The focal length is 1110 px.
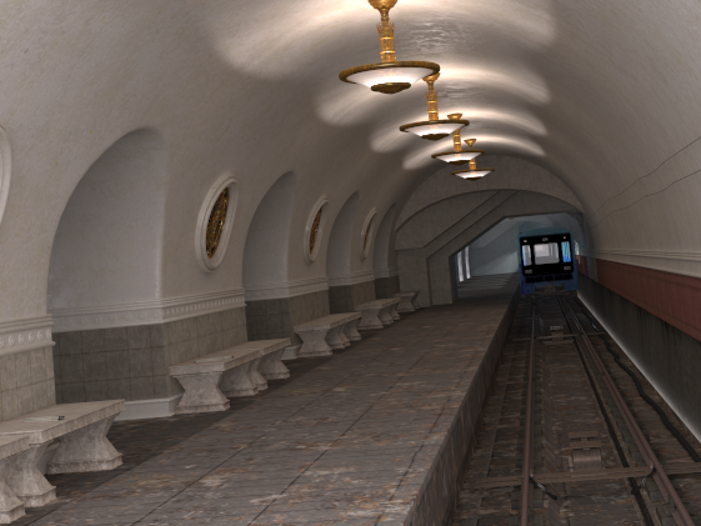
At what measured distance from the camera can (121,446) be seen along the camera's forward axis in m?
10.1

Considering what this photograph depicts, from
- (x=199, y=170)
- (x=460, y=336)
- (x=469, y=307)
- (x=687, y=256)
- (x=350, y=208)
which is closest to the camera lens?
(x=687, y=256)

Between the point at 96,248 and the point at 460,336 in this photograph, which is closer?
the point at 96,248

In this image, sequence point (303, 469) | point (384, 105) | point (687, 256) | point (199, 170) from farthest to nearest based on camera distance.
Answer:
point (384, 105) > point (199, 170) > point (687, 256) > point (303, 469)

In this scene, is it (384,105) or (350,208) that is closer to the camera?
(384,105)

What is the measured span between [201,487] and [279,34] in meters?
5.04

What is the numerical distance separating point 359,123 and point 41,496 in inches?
424

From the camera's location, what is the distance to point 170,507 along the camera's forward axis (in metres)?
7.18

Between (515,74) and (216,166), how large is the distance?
439 centimetres

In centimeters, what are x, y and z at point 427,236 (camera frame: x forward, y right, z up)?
(3098, 217, 74)

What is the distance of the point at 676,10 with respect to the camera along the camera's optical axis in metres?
6.93

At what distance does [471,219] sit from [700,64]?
24181 mm

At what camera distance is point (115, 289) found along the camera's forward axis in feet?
39.5

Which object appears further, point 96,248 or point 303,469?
point 96,248

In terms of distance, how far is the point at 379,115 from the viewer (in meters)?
17.9

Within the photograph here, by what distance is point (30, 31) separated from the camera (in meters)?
7.50

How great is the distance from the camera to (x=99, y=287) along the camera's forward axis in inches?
475

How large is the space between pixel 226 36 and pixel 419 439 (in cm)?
411

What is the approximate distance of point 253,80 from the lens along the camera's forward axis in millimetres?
11911

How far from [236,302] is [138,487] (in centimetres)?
693

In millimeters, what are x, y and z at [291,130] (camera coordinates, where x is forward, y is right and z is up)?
(14851, -783, 1775)

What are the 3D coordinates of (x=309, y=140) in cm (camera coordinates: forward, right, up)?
(1606, -59, 178)

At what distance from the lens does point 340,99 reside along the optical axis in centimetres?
1526
